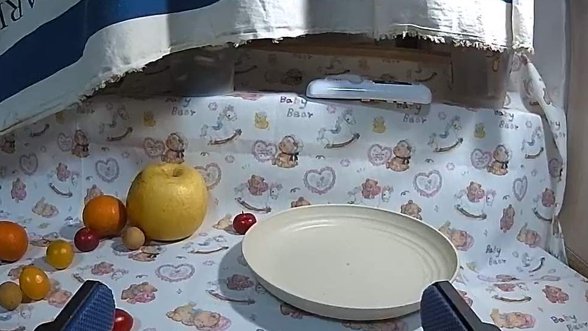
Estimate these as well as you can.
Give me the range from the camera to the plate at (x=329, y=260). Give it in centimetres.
It's about 33.3 centimetres away.
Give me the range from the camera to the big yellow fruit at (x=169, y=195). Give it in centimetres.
It's about 35.7 centimetres away.
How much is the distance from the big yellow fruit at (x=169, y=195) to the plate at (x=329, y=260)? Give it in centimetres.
Looks like 16.7 centimetres.
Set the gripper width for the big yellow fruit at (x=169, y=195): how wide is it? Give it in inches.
Roughly 3.3 inches.
